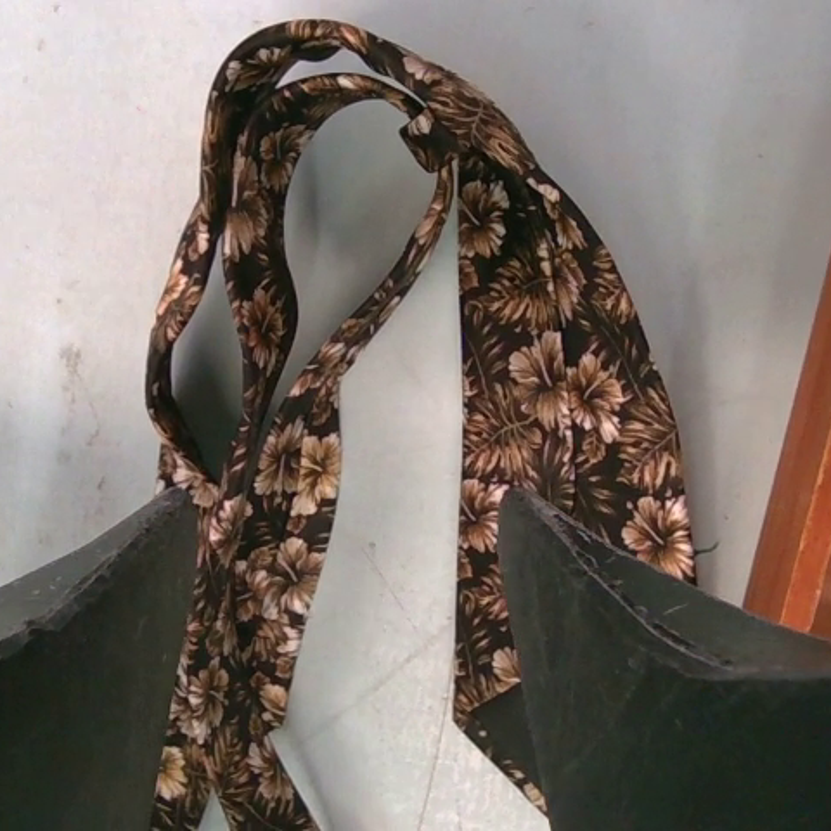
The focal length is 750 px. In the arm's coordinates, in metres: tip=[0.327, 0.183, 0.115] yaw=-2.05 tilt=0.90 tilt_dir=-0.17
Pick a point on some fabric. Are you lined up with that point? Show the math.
Fabric: at (568, 414)
Where the gripper would land if it went straight down: (464, 456)
Offset right in the image ≈ 0.034 m
Offset up in the image ≈ 0.014 m
Image right, in the arm's axes = (cos(yaw), sin(yaw)) = (cos(-2.05), sin(-2.05)) = (-0.461, -0.887)
Image up, in the arm's axes = (-sin(yaw), cos(yaw)) = (0.887, -0.461)
Move = offset right × image right + offset up × image up = 0.034 × (-0.461, -0.887) + 0.014 × (0.887, -0.461) = (-0.003, -0.037) m
New position = tip + move = (0.327, 0.183) + (-0.003, -0.037) = (0.324, 0.146) m
Length of the move = √((-0.003)² + (-0.037)²) = 0.037 m
Lined up (within 0.02 m)? 0.037 ≥ 0.02, so no
